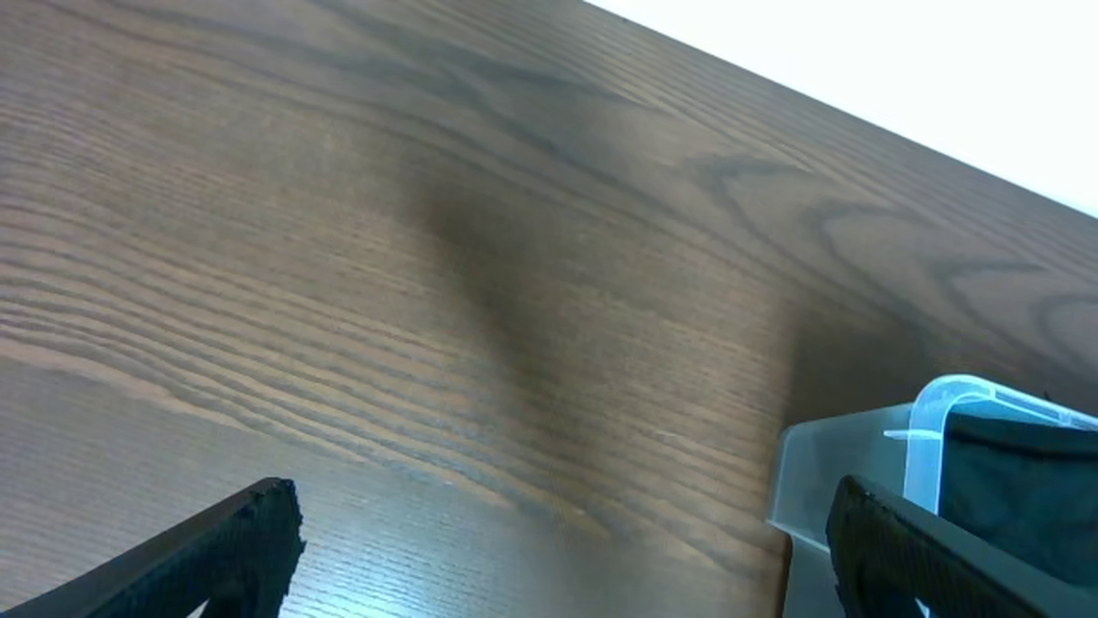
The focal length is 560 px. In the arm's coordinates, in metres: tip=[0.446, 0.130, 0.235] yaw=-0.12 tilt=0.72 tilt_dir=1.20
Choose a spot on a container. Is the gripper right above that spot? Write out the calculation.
Container: pixel (882, 445)
Where the gripper would land: (462, 464)
Gap right in the picture ~ 0.187 m
Gap up in the picture ~ 0.011 m
Picture right, in the arm's axes = (cos(yaw), sin(yaw)) = (cos(-0.12), sin(-0.12)) = (0.993, -0.120)
Picture up, in the arm's axes = (-sin(yaw), cos(yaw)) = (0.120, 0.993)
Move = gap right * picture right + gap up * picture up = 0.187 * (0.993, -0.120) + 0.011 * (0.120, 0.993) = (0.187, -0.012) m
New position = tip + move = (0.446, 0.130) + (0.187, -0.012) = (0.633, 0.118) m
Distance to move = sqrt(0.187**2 + (-0.012)**2) = 0.187 m
Lined up (within 0.02 m)? 0.187 >= 0.02, so no
